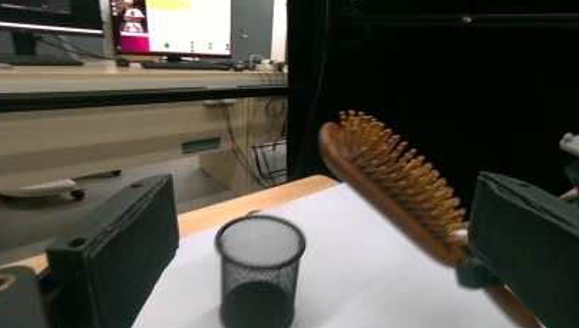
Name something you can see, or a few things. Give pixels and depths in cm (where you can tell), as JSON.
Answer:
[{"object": "mesh cup", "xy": [260, 277]}, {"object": "hairbrush", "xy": [393, 181], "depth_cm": 21.4}]

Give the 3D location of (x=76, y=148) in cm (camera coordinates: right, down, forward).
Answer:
(-86.3, -6.4, 125.2)

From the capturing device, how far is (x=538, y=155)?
1039 millimetres

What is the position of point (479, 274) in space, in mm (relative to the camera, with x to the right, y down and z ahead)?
(137, 80, 222)

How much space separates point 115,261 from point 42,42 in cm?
189.0

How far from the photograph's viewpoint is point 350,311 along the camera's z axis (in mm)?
355

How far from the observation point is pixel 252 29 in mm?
4963

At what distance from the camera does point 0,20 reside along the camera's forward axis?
1.27 metres

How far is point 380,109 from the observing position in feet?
4.92

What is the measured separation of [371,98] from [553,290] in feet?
5.05

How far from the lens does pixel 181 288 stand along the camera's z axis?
14.46 inches

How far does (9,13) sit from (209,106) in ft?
2.87

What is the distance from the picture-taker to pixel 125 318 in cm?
6.6

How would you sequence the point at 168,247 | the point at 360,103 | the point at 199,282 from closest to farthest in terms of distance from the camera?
the point at 168,247, the point at 199,282, the point at 360,103

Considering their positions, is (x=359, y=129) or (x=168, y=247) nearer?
(x=168, y=247)

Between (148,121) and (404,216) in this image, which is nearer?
(404,216)

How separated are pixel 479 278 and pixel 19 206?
2.09 meters

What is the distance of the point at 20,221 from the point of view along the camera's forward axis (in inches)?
58.76
